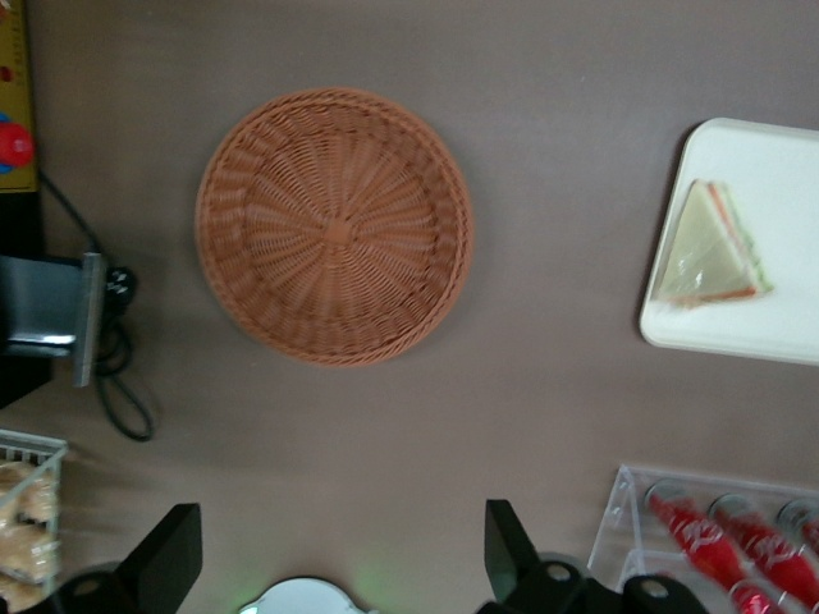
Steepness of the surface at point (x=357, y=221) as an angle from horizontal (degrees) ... 1
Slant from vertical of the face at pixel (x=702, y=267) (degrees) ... 89
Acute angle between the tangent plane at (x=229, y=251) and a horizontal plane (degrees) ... 53
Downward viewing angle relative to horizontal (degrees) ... 75
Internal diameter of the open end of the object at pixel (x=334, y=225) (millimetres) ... 273
